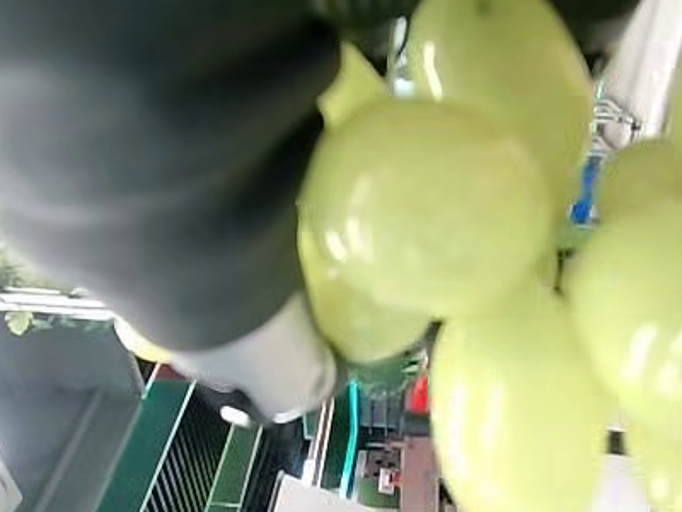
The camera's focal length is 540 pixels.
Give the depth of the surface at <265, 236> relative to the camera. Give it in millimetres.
73
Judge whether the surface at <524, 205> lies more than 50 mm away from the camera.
Yes.
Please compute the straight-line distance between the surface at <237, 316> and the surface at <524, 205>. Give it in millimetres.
42
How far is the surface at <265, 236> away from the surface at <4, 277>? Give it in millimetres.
1215
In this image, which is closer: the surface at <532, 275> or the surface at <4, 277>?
surface at <532, 275>
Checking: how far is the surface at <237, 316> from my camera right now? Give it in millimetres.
79
